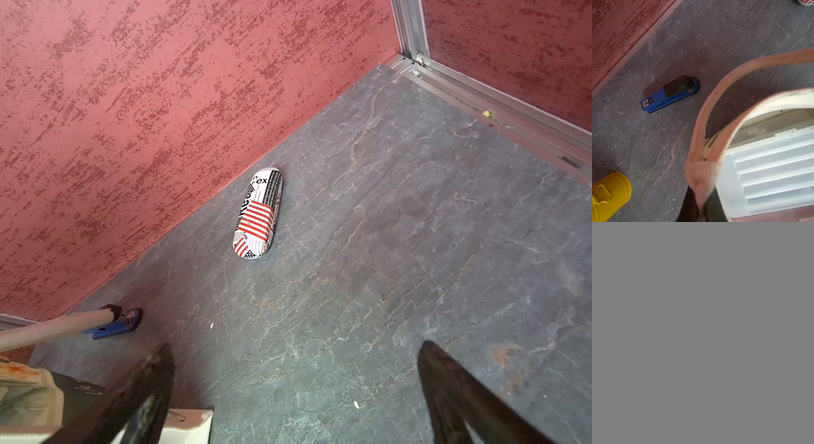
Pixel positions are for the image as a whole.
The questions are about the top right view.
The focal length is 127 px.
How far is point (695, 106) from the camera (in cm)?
32.6
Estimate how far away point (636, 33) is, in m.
0.348
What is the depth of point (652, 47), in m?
0.347
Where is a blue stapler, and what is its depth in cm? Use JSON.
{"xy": [670, 93], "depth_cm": 28.2}
